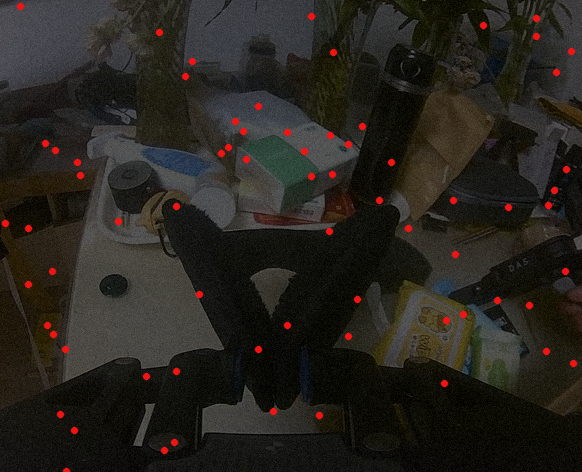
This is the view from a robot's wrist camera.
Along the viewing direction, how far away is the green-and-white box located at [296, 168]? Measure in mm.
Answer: Somewhere near 415 millimetres.
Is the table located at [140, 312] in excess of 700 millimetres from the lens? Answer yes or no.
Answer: No.
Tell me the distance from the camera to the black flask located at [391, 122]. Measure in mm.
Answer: It's roughly 431 millimetres from the lens.
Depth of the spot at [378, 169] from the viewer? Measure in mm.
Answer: 475 millimetres from the camera.
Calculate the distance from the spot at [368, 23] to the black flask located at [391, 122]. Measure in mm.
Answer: Approximately 177 millimetres.
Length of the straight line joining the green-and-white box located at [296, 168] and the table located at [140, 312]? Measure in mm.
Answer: I get 234 millimetres.
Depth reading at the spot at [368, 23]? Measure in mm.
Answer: It's 463 millimetres away.
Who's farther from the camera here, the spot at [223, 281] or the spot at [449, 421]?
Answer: The spot at [223, 281] is more distant.
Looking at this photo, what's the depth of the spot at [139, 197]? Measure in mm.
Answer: 413 millimetres.
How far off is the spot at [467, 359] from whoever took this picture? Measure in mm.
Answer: The spot at [467, 359] sits about 301 millimetres away.
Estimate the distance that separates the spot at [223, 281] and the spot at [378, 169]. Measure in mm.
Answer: Around 399 millimetres.
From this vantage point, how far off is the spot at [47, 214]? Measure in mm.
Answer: Its depth is about 702 millimetres.
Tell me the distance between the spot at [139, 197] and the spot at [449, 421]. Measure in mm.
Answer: Approximately 422 millimetres.
